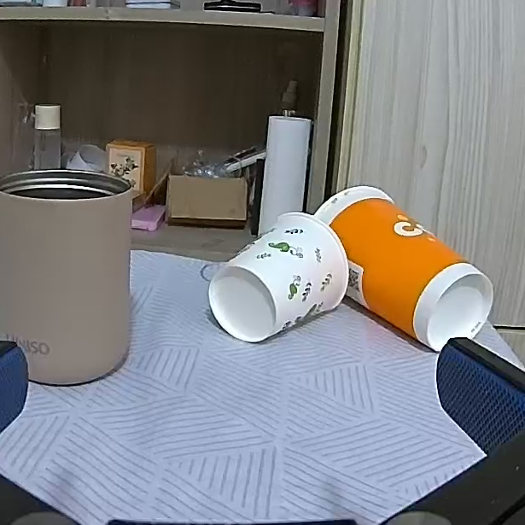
Along its longest axis, the white leaf-print cup at [282, 277] measures 99 mm.
The distance between the lens and the taupe tumbler at [60, 264] is 304 mm.
The distance separating the orange cup at [401, 268] and the white leaf-print cup at [282, 277] is roughly 86 mm.
The estimated width of the white leaf-print cup at [282, 277] is 61 mm.
